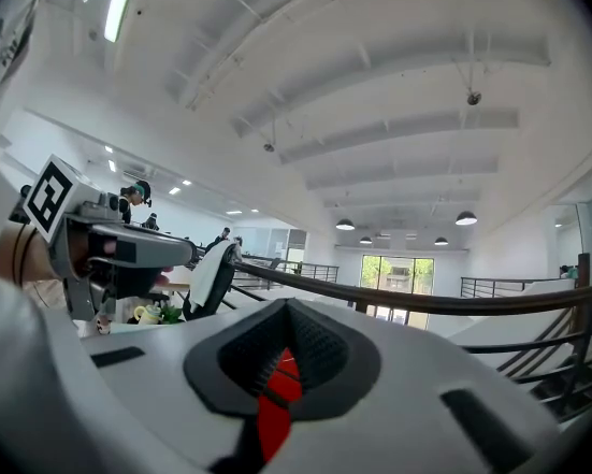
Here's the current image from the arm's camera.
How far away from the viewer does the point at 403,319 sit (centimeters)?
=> 648.3 cm
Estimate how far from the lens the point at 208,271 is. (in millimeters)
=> 1035 mm
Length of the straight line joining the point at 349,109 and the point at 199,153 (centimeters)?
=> 303.8 cm
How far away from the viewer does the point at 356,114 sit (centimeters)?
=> 247.4 cm
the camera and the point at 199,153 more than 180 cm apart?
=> yes
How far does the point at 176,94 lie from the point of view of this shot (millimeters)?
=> 1785 mm
